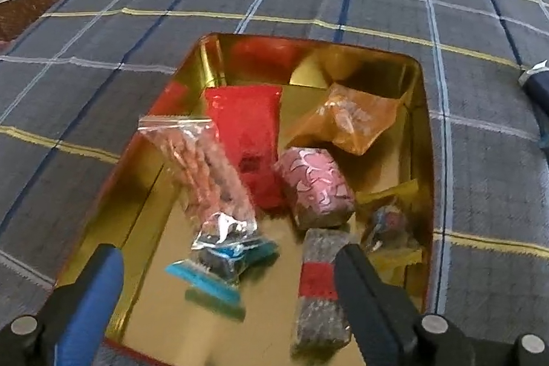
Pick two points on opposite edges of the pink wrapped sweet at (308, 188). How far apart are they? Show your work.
Real size ≈ 3.7 cm
Edges: (286, 196), (344, 177)
Size in pixels = sqrt((344 - 286)^2 + (196 - 177)^2) = 61 px
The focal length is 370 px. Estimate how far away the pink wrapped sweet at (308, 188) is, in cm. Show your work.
Depth = focal length * real size / size in pixels = 370 * 3.7 / 61 = 22.4 cm
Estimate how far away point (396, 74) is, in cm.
25.7
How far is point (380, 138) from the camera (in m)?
0.264
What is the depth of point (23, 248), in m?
0.240
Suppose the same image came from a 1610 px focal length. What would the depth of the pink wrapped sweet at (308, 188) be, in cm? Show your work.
Depth = focal length * real size / size in pixels = 1610 * 3.7 / 61 = 97.7 cm
